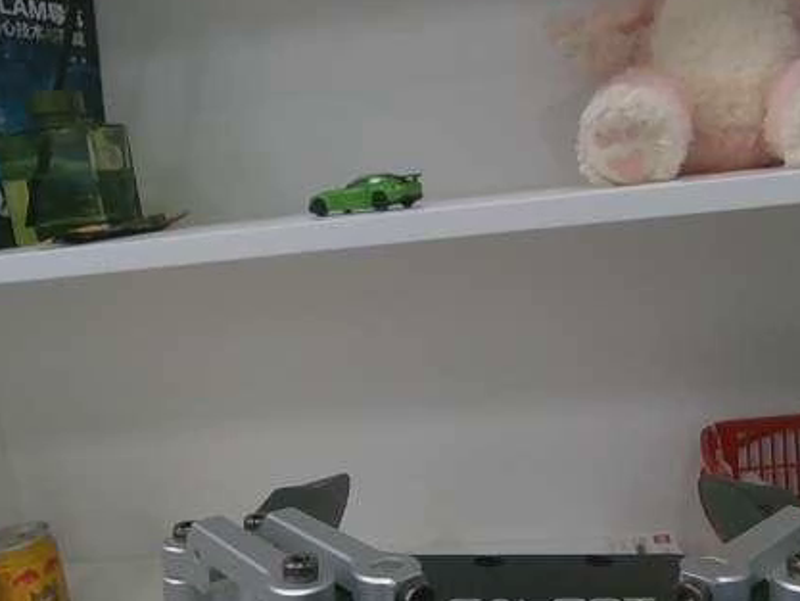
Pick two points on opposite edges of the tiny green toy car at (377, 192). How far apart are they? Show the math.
Actual size ≈ 7.8 cm
Opposite edges: (312, 200), (423, 188)
Size in pixels = √((423 − 312)² + (200 − 188)²) = 112 px
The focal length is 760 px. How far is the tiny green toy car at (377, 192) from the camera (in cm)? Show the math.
Depth = focal length × actual size ÷ size in pixels = 760 × 7.8 ÷ 112 = 52.9 cm
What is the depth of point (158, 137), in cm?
70.8
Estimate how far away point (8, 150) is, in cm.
59.6
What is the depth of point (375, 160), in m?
0.690
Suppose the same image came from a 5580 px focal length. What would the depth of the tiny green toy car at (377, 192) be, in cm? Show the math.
Depth = focal length × actual size ÷ size in pixels = 5580 × 7.8 ÷ 112 = 388.6 cm
